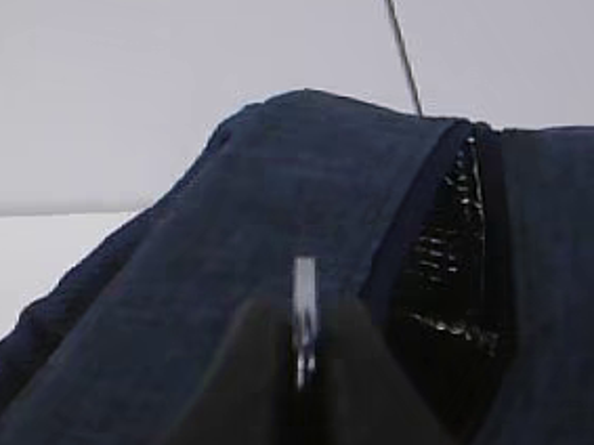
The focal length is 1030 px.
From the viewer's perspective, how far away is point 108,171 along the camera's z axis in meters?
0.635

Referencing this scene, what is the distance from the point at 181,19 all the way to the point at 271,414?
463mm

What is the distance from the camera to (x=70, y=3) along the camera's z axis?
1.806ft

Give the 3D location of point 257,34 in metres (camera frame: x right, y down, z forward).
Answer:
(-0.021, -0.097, 0.525)

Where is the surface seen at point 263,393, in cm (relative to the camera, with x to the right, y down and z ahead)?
(-0.3, 1.6, 9.5)

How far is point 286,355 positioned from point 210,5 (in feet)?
1.434

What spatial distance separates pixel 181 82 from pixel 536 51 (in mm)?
195

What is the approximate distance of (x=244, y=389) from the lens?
0.096 metres

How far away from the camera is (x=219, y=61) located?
0.546m

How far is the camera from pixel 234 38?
0.532m

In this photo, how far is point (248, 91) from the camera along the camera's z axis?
1.815 ft

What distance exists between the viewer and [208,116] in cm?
57.6

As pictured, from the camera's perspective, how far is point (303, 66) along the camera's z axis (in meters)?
0.530

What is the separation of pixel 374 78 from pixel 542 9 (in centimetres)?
9.5

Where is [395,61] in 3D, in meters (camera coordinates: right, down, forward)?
(0.049, -0.080, 0.510)

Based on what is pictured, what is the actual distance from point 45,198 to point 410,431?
0.609 meters

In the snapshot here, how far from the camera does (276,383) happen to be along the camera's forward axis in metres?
0.097
